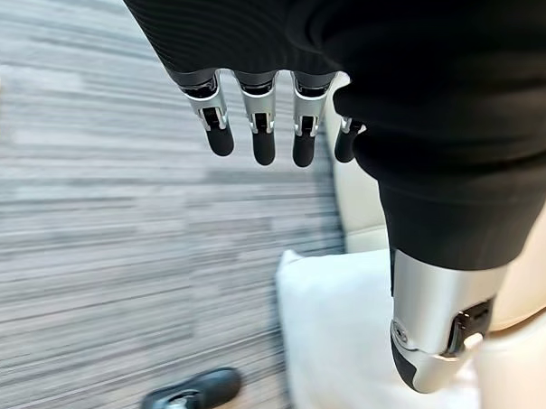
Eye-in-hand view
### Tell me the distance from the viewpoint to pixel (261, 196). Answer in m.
0.699 m.

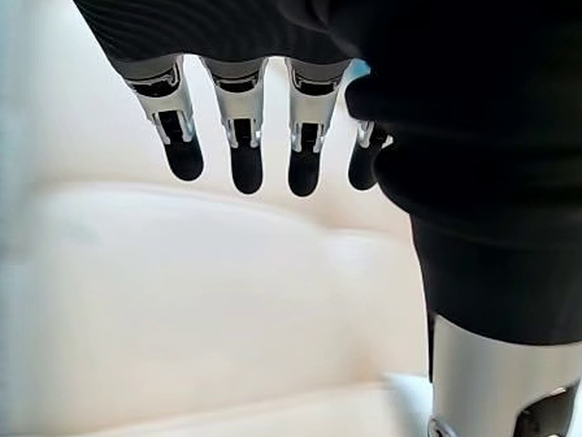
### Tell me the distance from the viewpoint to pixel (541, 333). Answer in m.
0.062 m.

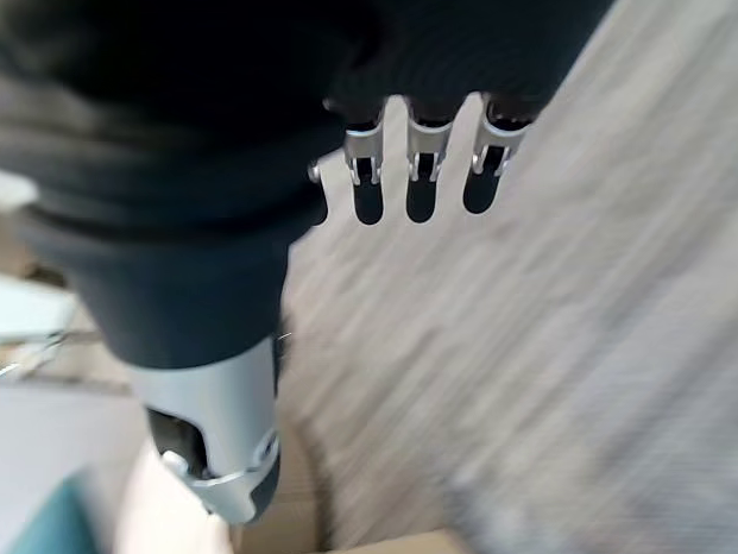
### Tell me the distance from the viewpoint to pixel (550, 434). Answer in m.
0.583 m.

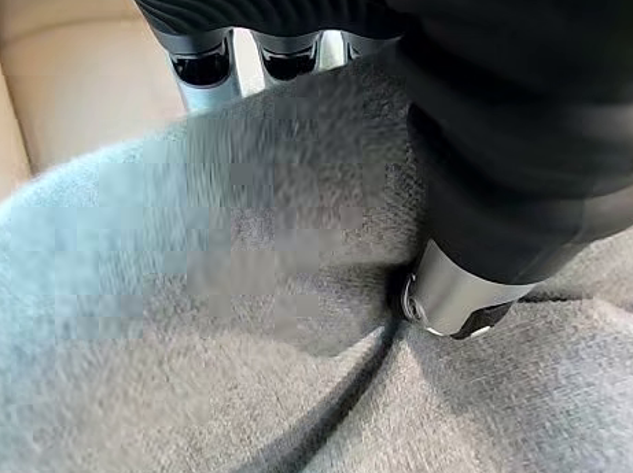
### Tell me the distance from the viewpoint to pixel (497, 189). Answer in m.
0.063 m.

